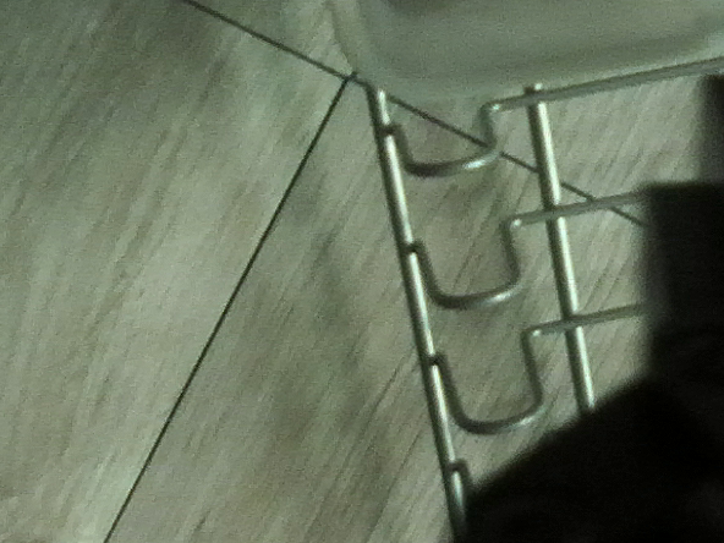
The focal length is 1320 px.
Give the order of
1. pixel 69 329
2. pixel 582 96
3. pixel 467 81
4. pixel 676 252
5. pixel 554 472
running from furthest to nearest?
pixel 69 329 → pixel 582 96 → pixel 467 81 → pixel 676 252 → pixel 554 472

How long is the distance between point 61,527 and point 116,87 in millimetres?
107

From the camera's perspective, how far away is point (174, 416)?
1.051ft

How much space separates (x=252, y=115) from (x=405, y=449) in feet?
0.289

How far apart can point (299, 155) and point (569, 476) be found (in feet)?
0.658

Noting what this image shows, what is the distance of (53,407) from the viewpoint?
0.319 m

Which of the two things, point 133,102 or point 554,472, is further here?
point 133,102

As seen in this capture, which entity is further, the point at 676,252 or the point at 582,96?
the point at 582,96

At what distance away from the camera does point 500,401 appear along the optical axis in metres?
0.317

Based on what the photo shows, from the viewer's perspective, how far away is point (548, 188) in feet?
0.975

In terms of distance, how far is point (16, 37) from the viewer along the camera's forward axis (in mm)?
292

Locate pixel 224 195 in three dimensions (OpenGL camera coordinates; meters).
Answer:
(-0.030, 0.017, -0.302)

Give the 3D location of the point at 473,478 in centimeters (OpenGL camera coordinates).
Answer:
(2.8, -5.0, -32.2)

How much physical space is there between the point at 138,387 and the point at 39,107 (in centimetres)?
6.8

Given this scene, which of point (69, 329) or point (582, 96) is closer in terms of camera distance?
point (582, 96)

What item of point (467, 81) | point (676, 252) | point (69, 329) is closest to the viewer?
point (676, 252)

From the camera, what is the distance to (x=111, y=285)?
0.309 m

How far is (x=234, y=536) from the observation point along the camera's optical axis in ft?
1.081

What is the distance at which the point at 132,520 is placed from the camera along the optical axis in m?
0.329

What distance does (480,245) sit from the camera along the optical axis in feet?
0.999

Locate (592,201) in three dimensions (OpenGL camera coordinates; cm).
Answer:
(5.3, 1.6, -29.8)

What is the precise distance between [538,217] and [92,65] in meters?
0.104

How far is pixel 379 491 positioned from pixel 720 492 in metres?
0.232
